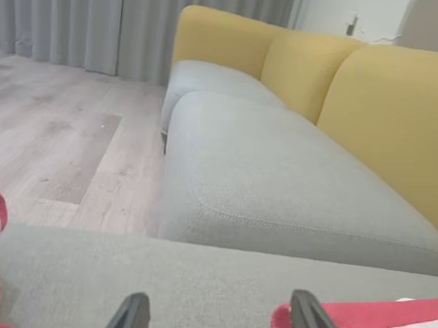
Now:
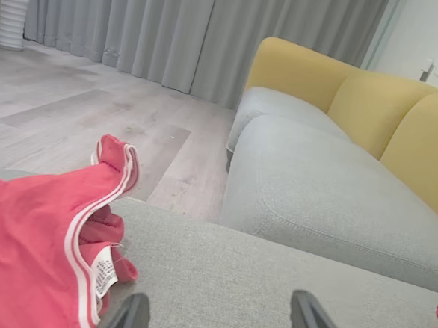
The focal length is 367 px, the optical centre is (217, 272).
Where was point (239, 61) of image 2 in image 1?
[163, 34]
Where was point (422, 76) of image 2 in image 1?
[348, 30]
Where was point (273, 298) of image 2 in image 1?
out of view
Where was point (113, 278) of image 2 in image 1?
out of view
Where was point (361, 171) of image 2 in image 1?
[297, 141]
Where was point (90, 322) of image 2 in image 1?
out of view
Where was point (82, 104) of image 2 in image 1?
out of view
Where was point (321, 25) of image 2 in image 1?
out of view
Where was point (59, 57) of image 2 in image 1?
out of view
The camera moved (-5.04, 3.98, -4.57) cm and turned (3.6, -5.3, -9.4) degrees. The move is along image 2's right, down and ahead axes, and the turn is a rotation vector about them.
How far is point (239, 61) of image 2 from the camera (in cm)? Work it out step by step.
Same point in image 1: (163, 34)
Lens distortion: small
Corrected for the turn = (163, 34) rotated by (-3.6, 5.3, 9.4) degrees = (235, 64)
Shift in x = 235 − 239 = -4 px, too small to triangulate
Depth by eye ≈ 340.3 cm
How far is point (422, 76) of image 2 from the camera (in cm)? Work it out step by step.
Same point in image 1: (348, 30)
Lens distortion: too large to triangulate
Depth by eye ≈ 210.0 cm
